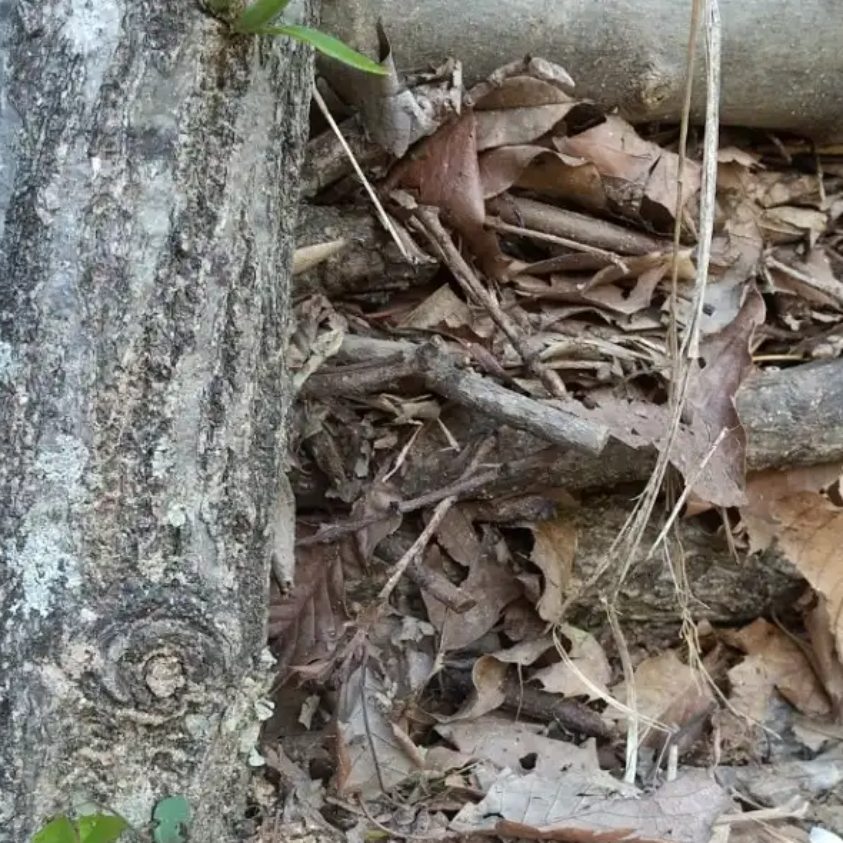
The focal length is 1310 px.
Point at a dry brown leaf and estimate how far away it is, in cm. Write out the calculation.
Position in the image: (597, 810)
Endpoints: (466, 807), (722, 810)
Span in pixels = sqrt((722 - 466)^2 + (810 - 807)^2) = 256 px
Actual span ≈ 9.6 cm
Depth = focal length * actual span / span in pixels = 1310 * 9.6 / 256 = 49.1 cm
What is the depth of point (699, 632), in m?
0.583
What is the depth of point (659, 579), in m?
0.562
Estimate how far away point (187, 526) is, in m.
0.412
